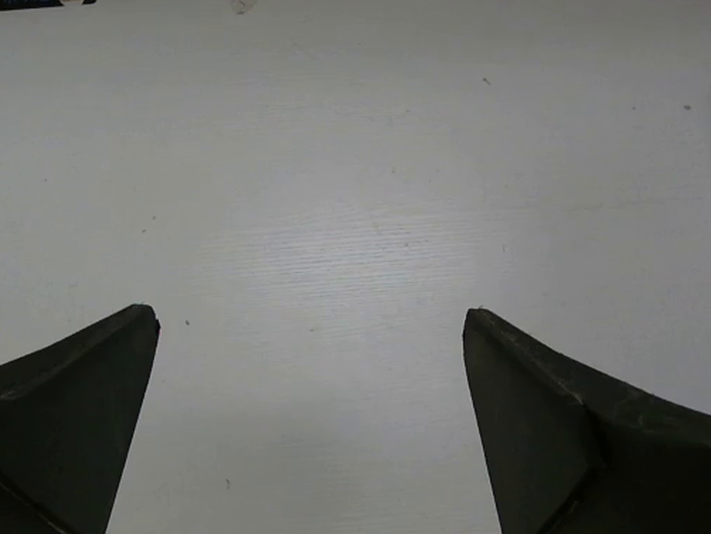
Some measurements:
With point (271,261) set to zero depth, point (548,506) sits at -41 cm.
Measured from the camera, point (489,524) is 46 cm away.
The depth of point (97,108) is 53 cm.
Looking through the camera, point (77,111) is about 53 cm away.
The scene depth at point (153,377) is 47 cm.
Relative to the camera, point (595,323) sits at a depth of 51 cm.
